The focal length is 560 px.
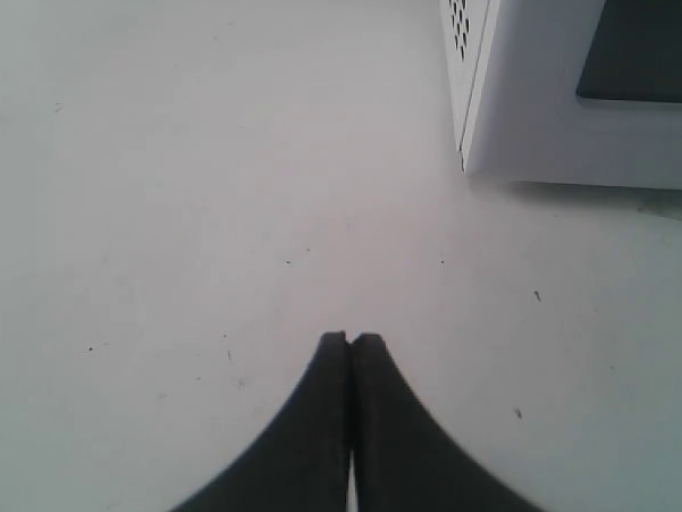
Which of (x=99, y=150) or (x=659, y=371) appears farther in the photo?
(x=99, y=150)

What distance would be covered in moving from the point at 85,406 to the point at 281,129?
24.7 cm

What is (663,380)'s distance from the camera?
10.71 inches

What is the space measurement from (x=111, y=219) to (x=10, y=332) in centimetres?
8.9

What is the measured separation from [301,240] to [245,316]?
0.07 meters

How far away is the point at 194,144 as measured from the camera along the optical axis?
0.40 meters

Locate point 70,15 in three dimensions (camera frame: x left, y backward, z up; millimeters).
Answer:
(273, -559, 243)

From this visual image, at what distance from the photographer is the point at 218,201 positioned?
0.36 m

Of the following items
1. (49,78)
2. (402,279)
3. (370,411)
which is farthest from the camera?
(49,78)

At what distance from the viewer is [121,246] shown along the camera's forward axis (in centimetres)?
32.4

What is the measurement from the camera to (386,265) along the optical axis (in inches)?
12.71

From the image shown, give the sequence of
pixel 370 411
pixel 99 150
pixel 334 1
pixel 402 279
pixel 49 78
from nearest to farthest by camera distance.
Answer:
pixel 370 411 < pixel 402 279 < pixel 99 150 < pixel 49 78 < pixel 334 1

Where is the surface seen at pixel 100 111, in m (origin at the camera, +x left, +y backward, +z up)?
(0.186, -0.430, 0.111)

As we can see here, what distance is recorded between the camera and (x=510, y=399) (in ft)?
0.86

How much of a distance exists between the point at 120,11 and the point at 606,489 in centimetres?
59.1

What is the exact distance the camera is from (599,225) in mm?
357

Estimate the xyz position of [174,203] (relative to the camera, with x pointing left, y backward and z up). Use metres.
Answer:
(0.106, -0.355, 0.033)

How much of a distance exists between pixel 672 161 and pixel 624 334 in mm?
127

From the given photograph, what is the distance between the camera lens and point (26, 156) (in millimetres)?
384

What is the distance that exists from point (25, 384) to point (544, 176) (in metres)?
0.31

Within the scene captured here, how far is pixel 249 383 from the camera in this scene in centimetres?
26.2
